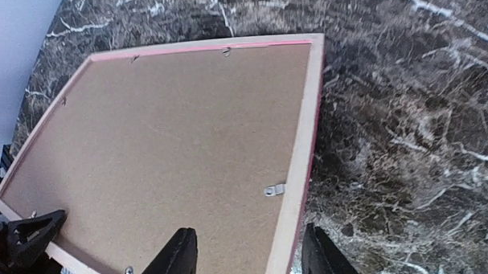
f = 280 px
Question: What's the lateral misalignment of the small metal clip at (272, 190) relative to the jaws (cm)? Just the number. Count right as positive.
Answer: 1.8

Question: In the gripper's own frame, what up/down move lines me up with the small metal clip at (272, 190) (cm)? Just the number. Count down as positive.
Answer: 6.3

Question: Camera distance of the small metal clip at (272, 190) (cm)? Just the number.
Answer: 20.5

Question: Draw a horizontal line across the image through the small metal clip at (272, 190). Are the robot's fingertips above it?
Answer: no

